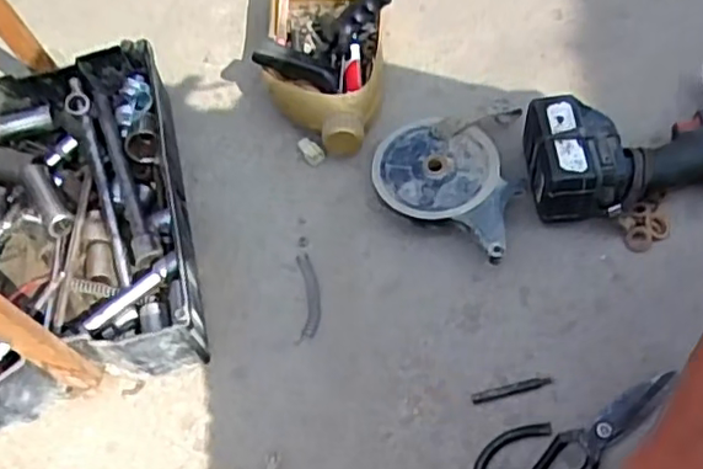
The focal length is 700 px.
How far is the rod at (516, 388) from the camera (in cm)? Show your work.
Opposite edges: (470, 400), (552, 379)
Physical span ≈ 7.3 cm
Span in pixels = √((552 - 470)² + (400 - 379)²) = 85 px
Distance from the camera = focal length · physical span / span in pixels = 700 · 7.3 / 85 = 60.1 cm
